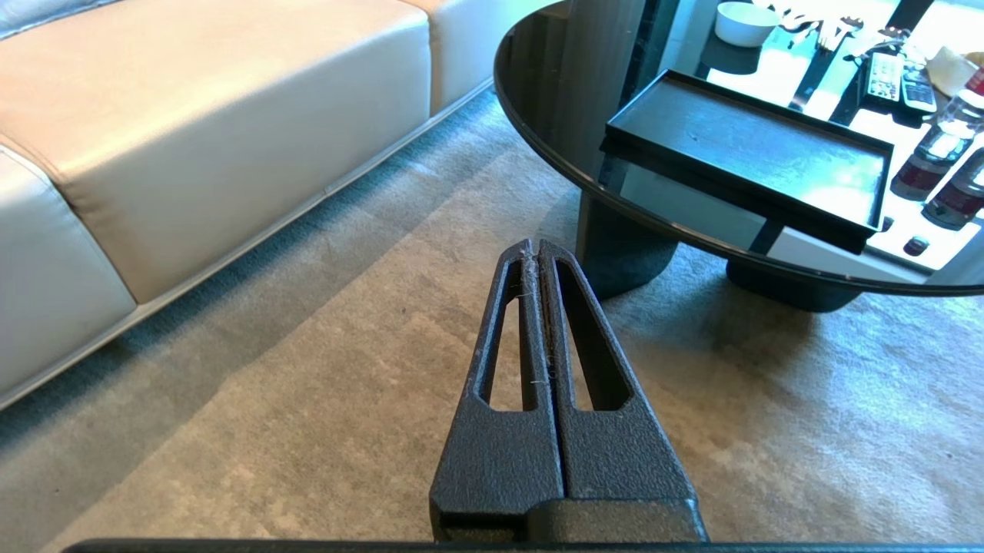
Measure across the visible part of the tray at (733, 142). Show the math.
Actual size ≈ 36.4 cm
Edge pixels: (630, 101), (881, 202)
Apparent size = √((881 - 630)² + (202 - 101)²) = 271 px
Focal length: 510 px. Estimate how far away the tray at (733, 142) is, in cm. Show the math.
Distance from the camera = focal length × actual size / apparent size = 510 × 36.4 / 271 = 68.5 cm
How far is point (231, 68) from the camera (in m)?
0.81
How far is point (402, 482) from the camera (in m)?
0.81
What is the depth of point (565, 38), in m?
0.95
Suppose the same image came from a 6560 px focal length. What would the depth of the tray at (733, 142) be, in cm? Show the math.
Distance from the camera = focal length × actual size / apparent size = 6560 × 36.4 / 271 = 881.1 cm
